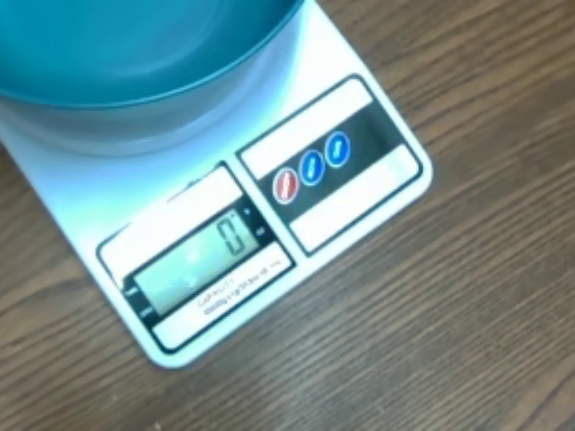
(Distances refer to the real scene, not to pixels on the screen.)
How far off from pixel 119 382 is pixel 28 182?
0.330 feet

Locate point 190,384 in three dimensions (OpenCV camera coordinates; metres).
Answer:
(-0.043, 0.074, 0.297)

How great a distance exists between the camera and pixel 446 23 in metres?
0.344

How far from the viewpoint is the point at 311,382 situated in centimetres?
30.3

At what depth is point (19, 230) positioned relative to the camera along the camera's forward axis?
0.989 ft

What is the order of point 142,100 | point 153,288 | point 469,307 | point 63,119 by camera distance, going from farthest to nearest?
point 469,307
point 153,288
point 63,119
point 142,100

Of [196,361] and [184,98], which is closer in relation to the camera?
[184,98]

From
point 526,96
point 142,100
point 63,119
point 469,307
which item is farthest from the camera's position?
point 526,96

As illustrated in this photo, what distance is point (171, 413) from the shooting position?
294 millimetres

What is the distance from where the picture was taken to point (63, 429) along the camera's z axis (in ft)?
0.943

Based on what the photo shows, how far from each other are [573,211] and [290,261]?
0.468ft

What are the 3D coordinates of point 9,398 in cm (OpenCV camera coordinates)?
(-12.1, 8.0, 28.7)

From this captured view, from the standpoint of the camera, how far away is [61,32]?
10.96 inches

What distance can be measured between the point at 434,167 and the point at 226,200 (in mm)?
104

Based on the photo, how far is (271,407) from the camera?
299 millimetres

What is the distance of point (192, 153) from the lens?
11.54 inches

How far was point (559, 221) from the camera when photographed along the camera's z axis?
330mm

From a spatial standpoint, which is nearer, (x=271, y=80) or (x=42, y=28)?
(x=42, y=28)

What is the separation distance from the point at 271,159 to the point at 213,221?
3.8 centimetres

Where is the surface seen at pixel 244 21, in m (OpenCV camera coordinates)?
(-0.018, -0.081, 0.282)

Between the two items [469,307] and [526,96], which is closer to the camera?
[469,307]

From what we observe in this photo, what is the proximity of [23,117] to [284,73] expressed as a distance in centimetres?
11.4

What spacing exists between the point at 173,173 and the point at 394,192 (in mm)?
99
